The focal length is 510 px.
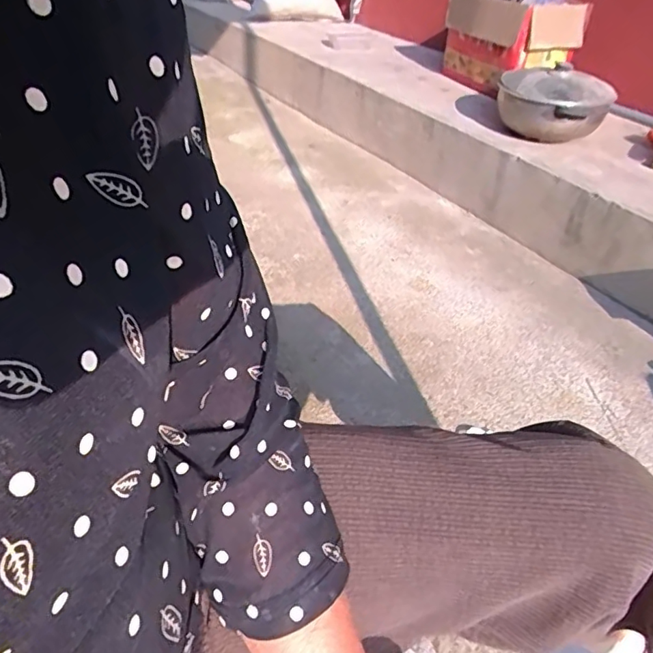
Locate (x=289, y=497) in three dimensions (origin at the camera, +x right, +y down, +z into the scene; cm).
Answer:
(-2.0, 9.2, 27.5)

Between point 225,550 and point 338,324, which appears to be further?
point 338,324

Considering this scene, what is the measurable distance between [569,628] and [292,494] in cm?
20.0

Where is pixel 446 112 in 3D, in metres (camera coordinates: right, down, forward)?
(0.386, -0.689, 1.651)

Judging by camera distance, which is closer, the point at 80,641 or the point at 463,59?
the point at 80,641

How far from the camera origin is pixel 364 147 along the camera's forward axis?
1788mm

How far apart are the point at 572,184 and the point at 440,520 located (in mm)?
1168

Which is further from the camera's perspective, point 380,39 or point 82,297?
point 380,39

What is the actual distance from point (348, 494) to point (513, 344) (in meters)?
0.867

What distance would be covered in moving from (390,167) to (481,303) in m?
0.713

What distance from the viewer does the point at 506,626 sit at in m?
0.342

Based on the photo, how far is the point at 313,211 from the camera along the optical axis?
149.6cm

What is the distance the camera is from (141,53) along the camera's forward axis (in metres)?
0.166

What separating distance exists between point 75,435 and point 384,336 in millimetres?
969

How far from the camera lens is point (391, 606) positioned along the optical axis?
1.057 feet

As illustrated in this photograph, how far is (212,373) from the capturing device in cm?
26.2

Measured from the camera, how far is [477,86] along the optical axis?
1.622 m

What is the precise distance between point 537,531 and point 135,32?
32.0 cm

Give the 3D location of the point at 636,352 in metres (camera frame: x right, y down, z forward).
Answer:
(0.687, 0.057, 1.136)

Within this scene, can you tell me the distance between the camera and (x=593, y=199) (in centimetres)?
123.3

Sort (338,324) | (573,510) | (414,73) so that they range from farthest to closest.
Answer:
(414,73) → (338,324) → (573,510)

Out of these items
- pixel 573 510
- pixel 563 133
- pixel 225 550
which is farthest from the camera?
pixel 563 133

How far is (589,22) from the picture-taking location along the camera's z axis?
129.6cm
